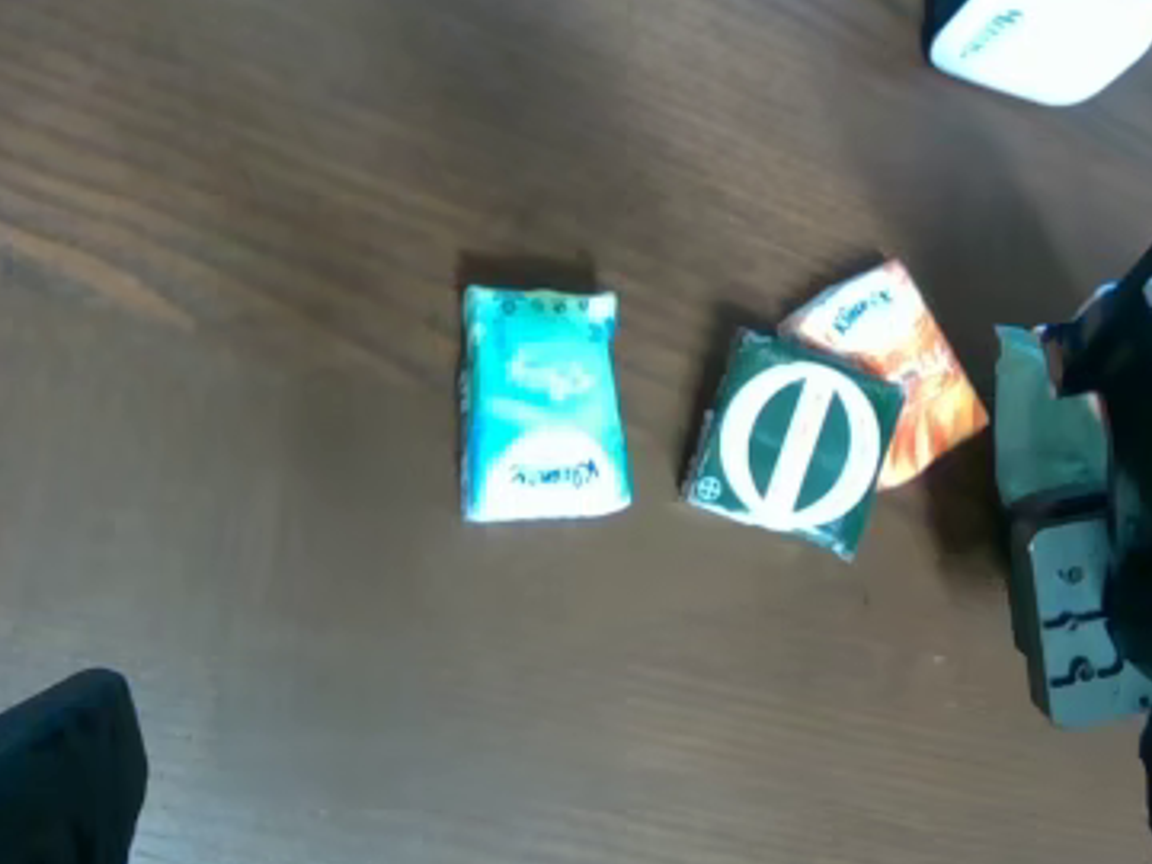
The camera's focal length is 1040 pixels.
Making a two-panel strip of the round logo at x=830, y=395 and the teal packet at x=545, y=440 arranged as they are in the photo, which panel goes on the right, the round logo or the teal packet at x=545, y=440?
The round logo.
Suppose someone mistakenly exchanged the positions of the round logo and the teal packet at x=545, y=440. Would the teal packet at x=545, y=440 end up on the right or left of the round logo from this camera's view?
Right.
